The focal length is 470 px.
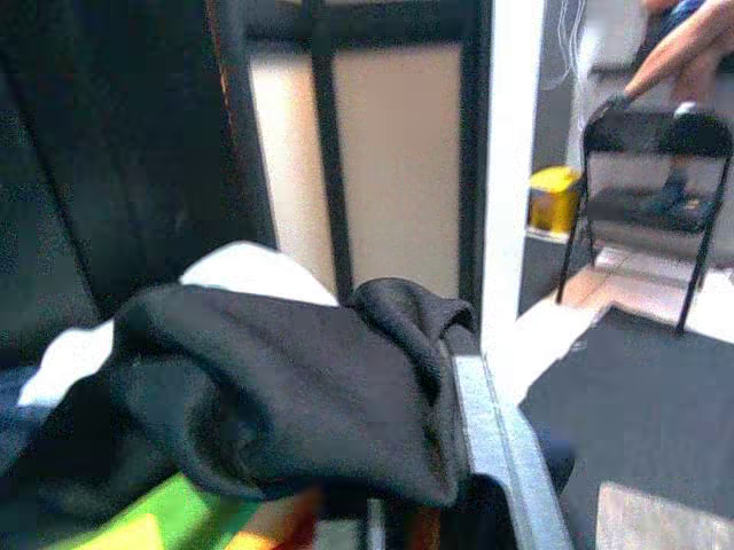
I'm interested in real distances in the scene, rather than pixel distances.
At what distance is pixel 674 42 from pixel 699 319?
80.3 centimetres

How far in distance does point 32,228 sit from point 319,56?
0.623 metres

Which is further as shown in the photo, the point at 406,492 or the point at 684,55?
the point at 684,55

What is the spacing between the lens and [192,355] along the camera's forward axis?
73 millimetres

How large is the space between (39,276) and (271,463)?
11.25 inches

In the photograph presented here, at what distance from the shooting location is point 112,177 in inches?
11.76

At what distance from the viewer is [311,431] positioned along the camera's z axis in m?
0.064

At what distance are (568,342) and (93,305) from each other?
4.377 ft

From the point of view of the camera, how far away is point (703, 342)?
1317 mm

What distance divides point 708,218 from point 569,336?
0.494m

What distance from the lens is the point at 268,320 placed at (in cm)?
8.1

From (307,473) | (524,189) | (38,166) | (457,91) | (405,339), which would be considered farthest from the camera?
(524,189)

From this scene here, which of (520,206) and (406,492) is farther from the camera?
(520,206)

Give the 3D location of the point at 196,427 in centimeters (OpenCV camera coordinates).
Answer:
(-2.5, 2.3, 6.8)

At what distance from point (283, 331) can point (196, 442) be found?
2.2 cm

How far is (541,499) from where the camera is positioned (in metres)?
0.062

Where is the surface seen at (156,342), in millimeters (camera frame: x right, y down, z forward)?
(-35, 12, 77)

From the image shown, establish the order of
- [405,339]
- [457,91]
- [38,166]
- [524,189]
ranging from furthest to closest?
[524,189]
[457,91]
[38,166]
[405,339]

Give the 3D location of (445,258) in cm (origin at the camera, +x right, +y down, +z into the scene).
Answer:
(17.0, -2.6, 101.9)

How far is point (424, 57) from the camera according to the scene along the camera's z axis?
86.3 cm

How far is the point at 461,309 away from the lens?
10.1cm

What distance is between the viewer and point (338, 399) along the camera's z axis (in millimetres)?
70
